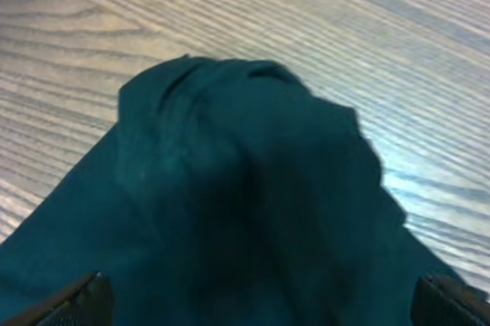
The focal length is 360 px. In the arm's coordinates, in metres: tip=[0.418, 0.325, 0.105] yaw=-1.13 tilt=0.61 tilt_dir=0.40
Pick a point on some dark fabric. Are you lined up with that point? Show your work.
Dark fabric: at (244, 276)
Where the gripper would land if lowered vertically: (256, 257)
Offset right in the picture ~ -0.006 m
Offset up in the picture ~ -0.005 m
Picture right, in the arm's axes = (cos(yaw), sin(yaw)) = (cos(-1.13), sin(-1.13)) = (0.427, -0.904)
Picture up, in the arm's axes = (-sin(yaw), cos(yaw)) = (0.904, 0.427)
Move = offset right * picture right + offset up * picture up = -0.006 * (0.427, -0.904) + (-0.005) * (0.904, 0.427) = (-0.007, 0.003) m
New position = tip + move = (0.418, 0.325) + (-0.007, 0.003) = (0.411, 0.328) m
Length of the move = sqrt((-0.007)**2 + 0.003**2) = 0.008 m
Lined up (within 0.02 m)? 0.008 < 0.02, so yes
